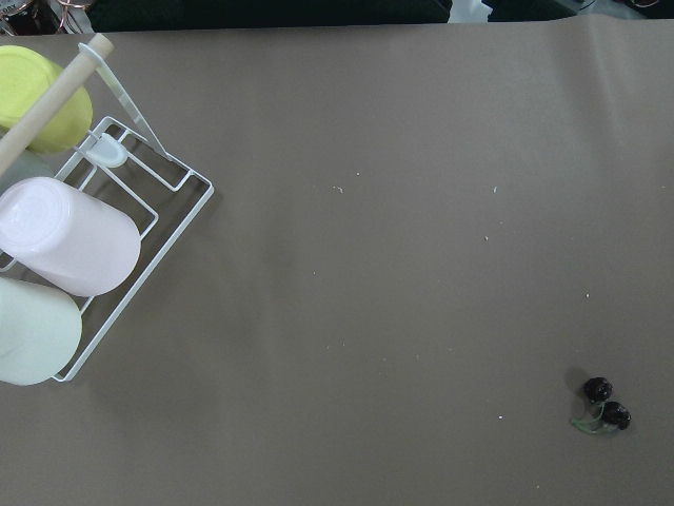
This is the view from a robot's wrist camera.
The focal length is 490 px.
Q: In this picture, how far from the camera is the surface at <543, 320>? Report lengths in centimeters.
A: 49.1
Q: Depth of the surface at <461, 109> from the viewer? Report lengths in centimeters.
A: 53.7
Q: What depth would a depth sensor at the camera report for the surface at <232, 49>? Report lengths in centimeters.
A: 53.2
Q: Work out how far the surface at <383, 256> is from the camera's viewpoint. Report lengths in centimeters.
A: 49.4
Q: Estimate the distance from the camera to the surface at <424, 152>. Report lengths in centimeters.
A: 52.3
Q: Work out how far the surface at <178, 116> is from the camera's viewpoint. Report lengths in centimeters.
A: 51.1
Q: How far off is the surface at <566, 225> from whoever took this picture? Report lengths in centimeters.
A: 51.6
